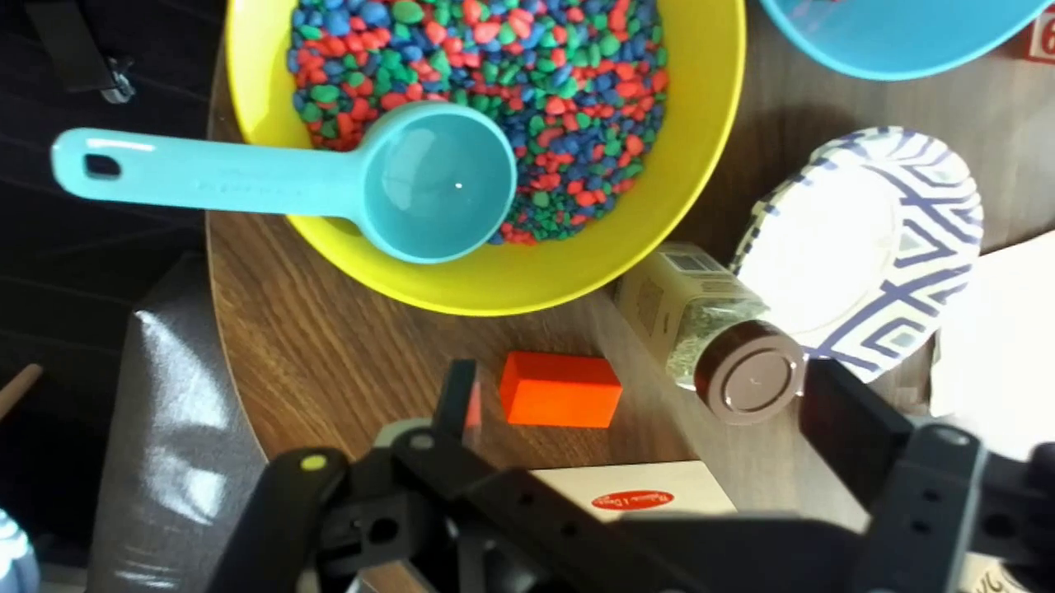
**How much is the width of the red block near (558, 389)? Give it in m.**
0.038 metres

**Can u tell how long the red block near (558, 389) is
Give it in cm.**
6.6 centimetres

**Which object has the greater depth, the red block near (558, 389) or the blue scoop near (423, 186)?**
The red block

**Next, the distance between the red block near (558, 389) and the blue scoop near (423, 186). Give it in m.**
0.134 metres

